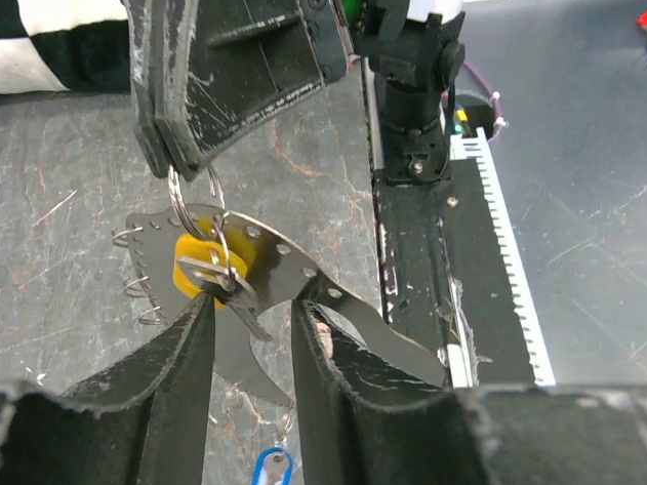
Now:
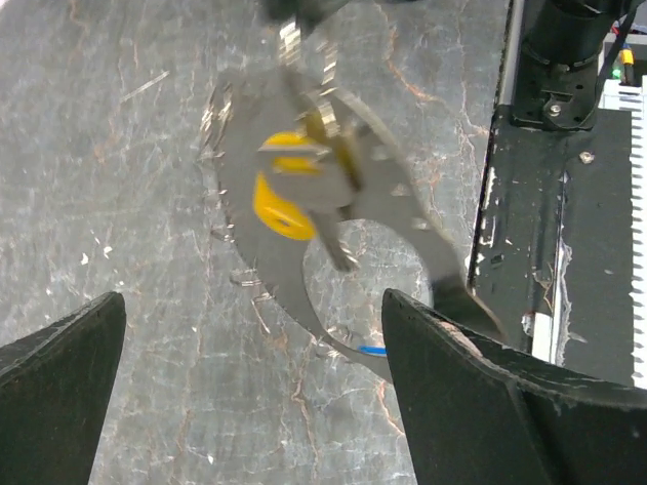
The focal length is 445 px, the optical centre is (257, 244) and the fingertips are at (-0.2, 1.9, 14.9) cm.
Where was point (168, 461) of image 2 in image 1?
out of view
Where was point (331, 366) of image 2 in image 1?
[282, 441]
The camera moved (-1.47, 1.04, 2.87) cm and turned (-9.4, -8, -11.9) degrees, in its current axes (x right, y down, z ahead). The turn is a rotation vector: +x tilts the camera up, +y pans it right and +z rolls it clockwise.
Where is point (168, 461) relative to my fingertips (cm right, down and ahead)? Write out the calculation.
Match in image 1: out of view, so can't triangulate
Depth ≈ 34.5 cm
Right of the camera ≈ -6.9 cm
Down from the camera ≈ 17.0 cm
From the fingertips = (right, down, depth) - fingertips = (-6.9, 17.0, 34.5) - (-0.2, 1.9, 14.9) = (-6.7, 15.1, 19.6) cm
Between the fingers? no
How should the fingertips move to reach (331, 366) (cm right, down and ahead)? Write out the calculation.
Match in image 1: (282, 441)
Lens distortion: small
With the camera's turn undone = (282, 441) rotated by (9.4, 8, 11.9) degrees = (309, 368)
Shift in x = 309 - 331 = -22 px
Pixels from centre = 309 - 257 = 52 px
Depth = (focal length · move right - pixels from centre · move ahead) / shift = (445 · (-1.47) - 52 · 2.87) / (-22) = (-654.15 - 149.24) / (-22) = -803.39 / (-22) = 36.5 cm
Right of the camera = (x - centre x) · depth / focal length = (331 - 257) · 36.5 / 445 = 6.1 cm
Down from the camera = (y - centre y) · depth / focal length = (366 - 244) · 36.5 / 445 = 10.0 cm
From the fingertips = (right, down, depth) - fingertips = (6.1, 10.0, 36.5) - (-0.2, 1.9, 14.9) = (6.3, 8.1, 21.6) cm
Between the fingers? no
